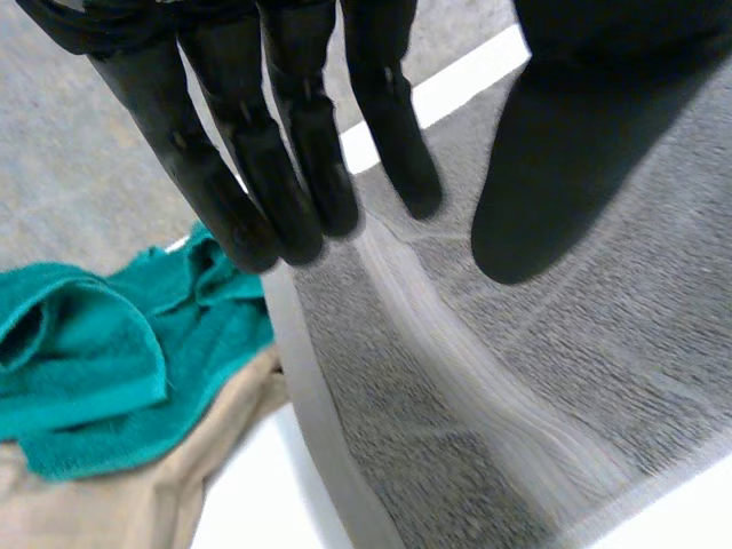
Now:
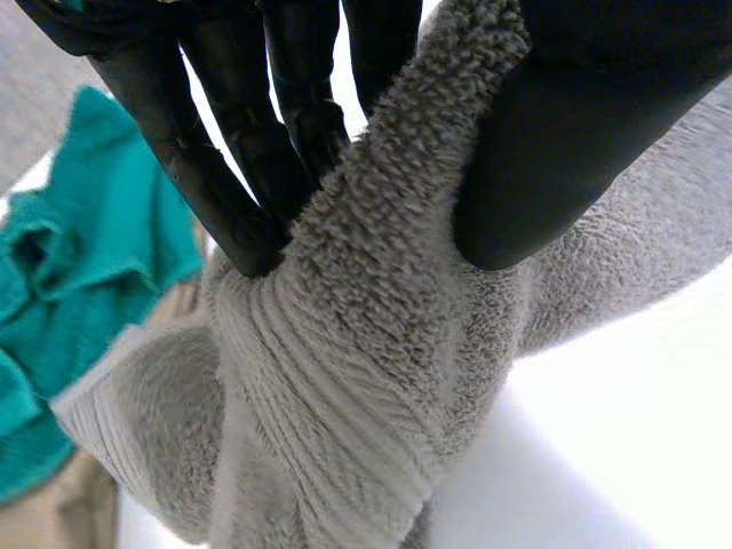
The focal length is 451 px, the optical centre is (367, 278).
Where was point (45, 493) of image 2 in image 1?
[144, 477]
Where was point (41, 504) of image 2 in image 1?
[138, 487]
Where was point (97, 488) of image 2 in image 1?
[189, 486]
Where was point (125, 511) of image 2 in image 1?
[205, 520]
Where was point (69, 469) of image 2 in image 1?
[172, 457]
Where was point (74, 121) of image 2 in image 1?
hidden
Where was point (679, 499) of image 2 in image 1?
out of view
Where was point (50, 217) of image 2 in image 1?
hidden
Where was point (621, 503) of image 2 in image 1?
out of view
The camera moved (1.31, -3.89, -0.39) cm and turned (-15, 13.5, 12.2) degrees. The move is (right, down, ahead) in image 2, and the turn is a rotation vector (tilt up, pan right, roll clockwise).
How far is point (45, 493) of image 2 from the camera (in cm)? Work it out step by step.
In image 1: (144, 477)
Lens distortion: small
With the camera's turn undone = (144, 477) rotated by (15, -13.5, -12.2) degrees = (63, 421)
Parallax in y = 421 - 493 = -72 px
Pixels from centre = 421 - 278 = 143 px
Depth = (focal length * move down - pixels from centre * move ahead) / parallax = (451 * (-3.89) - 143 * (-0.39)) / (-72) = (-1754.39 - (-55.77)) / (-72) = -1698.62 / (-72) = 23.6 cm
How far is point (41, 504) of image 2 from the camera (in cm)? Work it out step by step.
In image 1: (138, 487)
Lens distortion: small
With the camera's turn undone = (138, 487) rotated by (15, -13.5, -12.2) degrees = (60, 431)
Parallax in y = 431 - 504 = -73 px
Pixels from centre = 431 - 278 = 153 px
Depth = (focal length * move down - pixels from centre * move ahead) / parallax = (451 * (-3.89) - 153 * (-0.39)) / (-73) = (-1754.39 - (-59.67)) / (-73) = -1694.72 / (-73) = 23.2 cm
